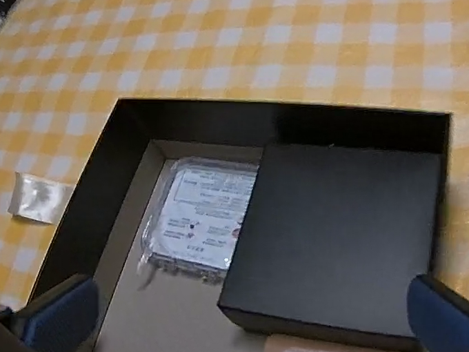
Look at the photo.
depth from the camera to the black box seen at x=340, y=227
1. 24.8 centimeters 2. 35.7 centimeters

1

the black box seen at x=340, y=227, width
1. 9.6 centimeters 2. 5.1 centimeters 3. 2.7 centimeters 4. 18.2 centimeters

1

